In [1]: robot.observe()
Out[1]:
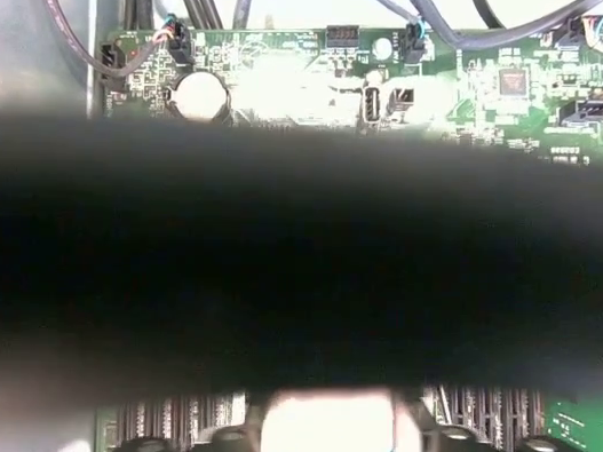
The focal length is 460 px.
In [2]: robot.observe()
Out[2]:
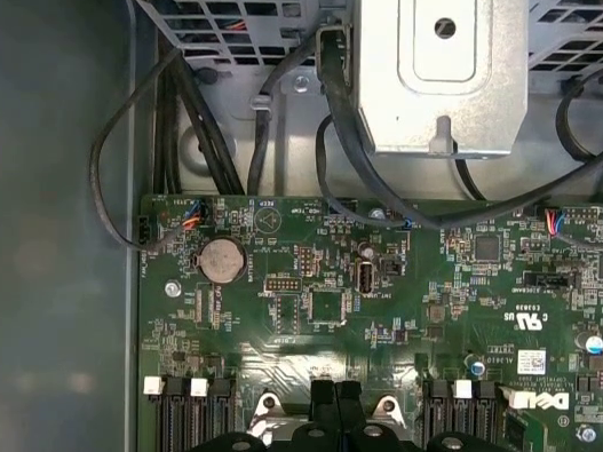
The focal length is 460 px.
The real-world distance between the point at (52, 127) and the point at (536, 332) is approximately 21 cm.
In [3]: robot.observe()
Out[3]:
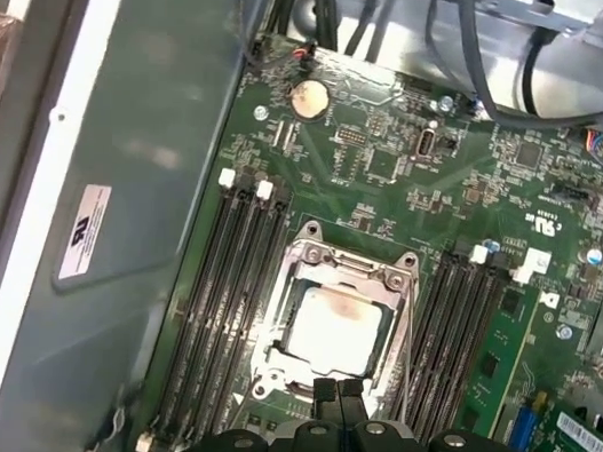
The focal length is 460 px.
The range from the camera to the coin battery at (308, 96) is 24 cm.
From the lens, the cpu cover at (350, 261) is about 24 cm away.
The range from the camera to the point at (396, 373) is 25 cm.
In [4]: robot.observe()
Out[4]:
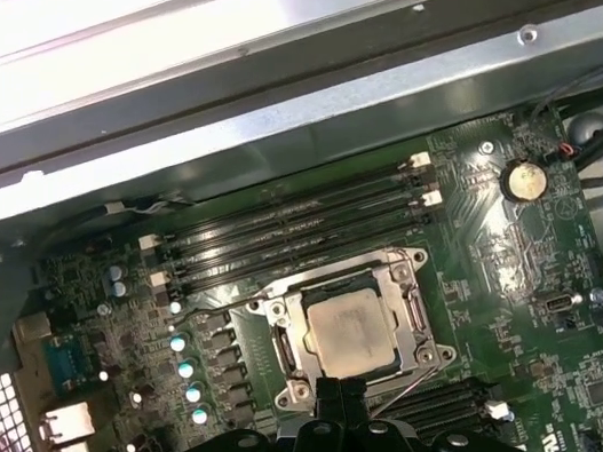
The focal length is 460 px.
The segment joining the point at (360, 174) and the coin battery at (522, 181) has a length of 9 cm.
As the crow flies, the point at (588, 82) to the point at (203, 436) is 28 cm.
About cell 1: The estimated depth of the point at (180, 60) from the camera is 18 cm.
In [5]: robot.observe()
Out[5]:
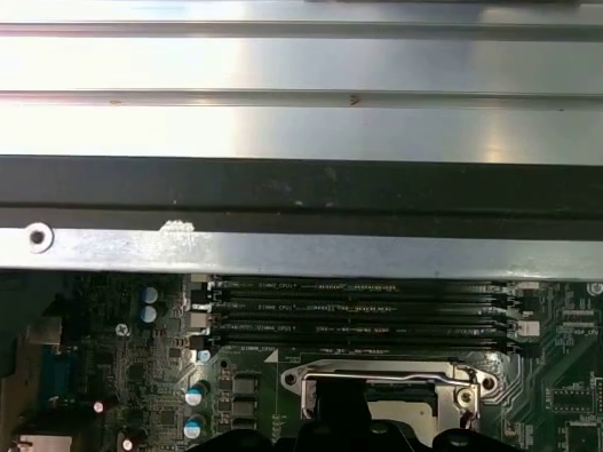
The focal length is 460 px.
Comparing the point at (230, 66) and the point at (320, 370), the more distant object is the point at (230, 66).
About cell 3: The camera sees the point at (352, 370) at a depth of 24 cm.
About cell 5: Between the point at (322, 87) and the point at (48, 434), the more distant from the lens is the point at (322, 87).
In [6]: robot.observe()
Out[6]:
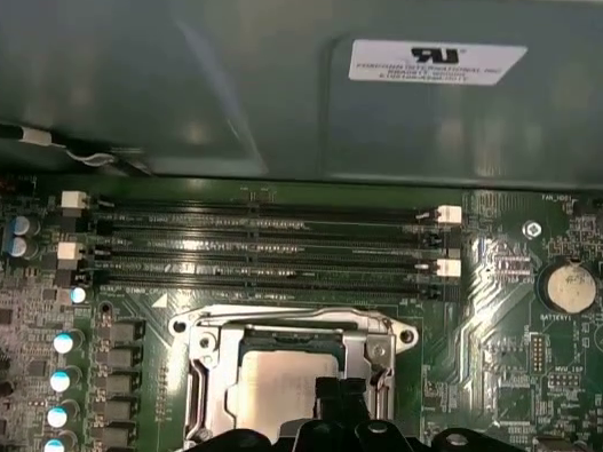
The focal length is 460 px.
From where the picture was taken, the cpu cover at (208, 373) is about 18 cm away.
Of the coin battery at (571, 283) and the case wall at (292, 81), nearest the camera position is the case wall.
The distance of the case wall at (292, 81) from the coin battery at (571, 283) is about 15 cm.
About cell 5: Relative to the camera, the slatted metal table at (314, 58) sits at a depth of 26 cm.
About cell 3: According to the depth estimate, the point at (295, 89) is 24 cm from the camera.
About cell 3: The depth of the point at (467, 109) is 24 cm.
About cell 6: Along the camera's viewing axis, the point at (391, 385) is 18 cm out.
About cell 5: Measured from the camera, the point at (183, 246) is 7 cm away.
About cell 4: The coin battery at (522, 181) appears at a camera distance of 24 cm.
